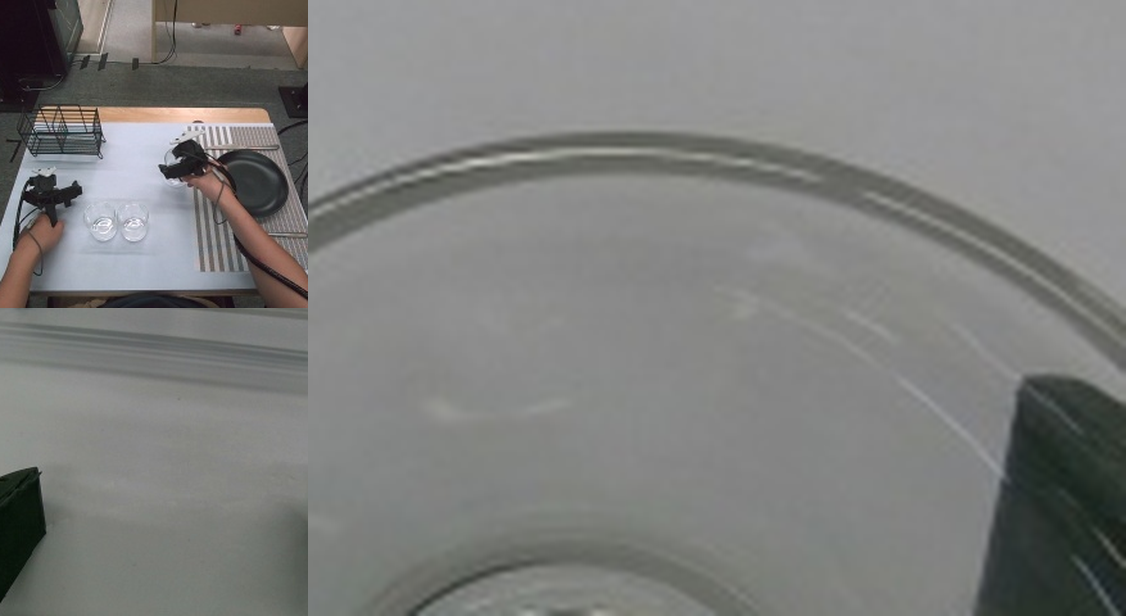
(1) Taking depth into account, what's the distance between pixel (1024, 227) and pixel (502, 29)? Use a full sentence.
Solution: The distance separating pixel (1024, 227) and pixel (502, 29) is roughly 8.9cm.
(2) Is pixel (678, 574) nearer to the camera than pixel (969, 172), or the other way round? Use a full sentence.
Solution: Comparing how far pixel (969, 172) and pixel (678, 574) are from the camera, the nearer is pixel (678, 574).
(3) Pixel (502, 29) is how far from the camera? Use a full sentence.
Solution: Looking through the camera, pixel (502, 29) is about 20.0cm away.
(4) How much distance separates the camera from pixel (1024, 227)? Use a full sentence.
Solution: In camera coordinates, pixel (1024, 227) has a depth of 19.9cm.
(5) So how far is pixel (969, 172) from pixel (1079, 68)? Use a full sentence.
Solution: The segment joining pixel (969, 172) and pixel (1079, 68) has a length of 3.1cm.
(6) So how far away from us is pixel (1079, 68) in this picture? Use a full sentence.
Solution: From the viewpoint of this photo, pixel (1079, 68) is 21.7cm away.
